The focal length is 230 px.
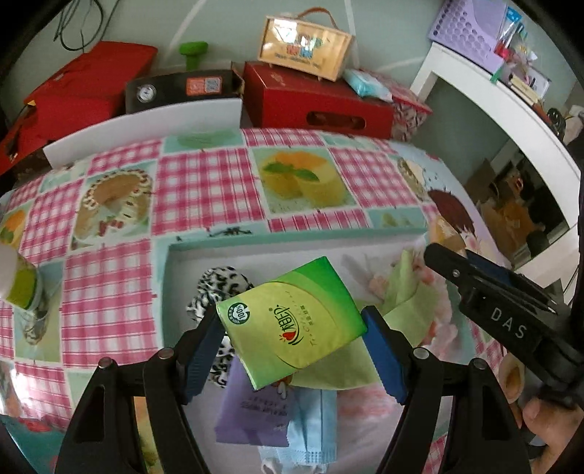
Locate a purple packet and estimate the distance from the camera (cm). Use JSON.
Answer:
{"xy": [256, 416], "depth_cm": 10.9}

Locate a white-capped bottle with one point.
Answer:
(16, 281)

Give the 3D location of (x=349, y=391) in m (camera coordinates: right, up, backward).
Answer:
(0.047, -0.114, -0.150)

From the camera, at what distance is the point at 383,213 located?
27.8cm

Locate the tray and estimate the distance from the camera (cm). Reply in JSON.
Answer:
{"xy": [292, 245], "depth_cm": 21.0}

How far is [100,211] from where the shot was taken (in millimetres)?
191

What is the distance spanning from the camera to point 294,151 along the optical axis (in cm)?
29.7

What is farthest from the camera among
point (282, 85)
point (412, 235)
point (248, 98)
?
point (248, 98)

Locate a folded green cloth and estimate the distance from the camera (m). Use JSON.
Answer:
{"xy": [405, 303], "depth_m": 0.158}

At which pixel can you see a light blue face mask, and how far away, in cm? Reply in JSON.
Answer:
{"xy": [314, 430], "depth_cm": 11.9}

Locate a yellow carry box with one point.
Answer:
(305, 44)

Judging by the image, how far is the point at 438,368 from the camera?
0.061 m

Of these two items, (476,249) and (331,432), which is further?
(476,249)

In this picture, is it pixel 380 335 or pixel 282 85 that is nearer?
pixel 380 335

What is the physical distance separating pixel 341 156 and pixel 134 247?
11.89 inches

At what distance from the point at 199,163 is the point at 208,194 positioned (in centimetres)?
5.6

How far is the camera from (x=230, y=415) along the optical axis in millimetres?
101

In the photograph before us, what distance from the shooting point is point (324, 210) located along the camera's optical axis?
0.256 metres

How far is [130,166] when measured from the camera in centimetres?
22.6

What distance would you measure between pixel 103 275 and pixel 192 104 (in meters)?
0.280

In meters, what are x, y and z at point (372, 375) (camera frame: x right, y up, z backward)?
(0.061, -0.094, -0.141)

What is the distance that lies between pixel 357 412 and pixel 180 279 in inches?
7.31

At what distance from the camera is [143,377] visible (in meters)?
0.056
